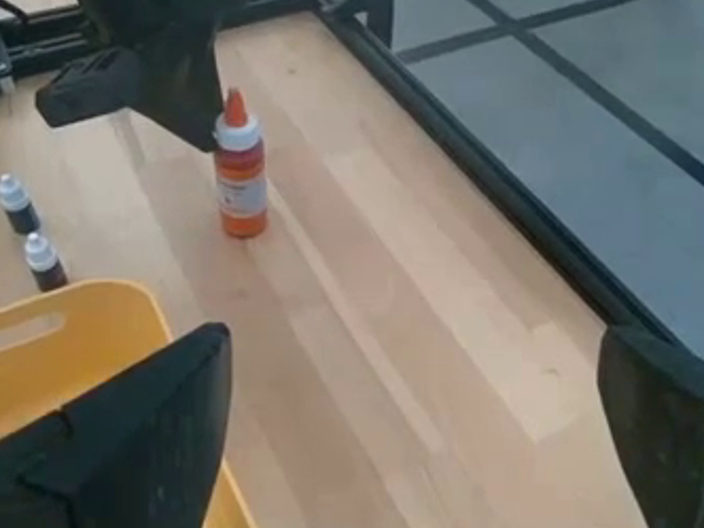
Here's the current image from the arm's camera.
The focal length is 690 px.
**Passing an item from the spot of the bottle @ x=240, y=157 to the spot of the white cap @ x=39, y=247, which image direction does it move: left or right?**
Left

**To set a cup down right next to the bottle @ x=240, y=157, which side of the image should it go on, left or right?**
Left

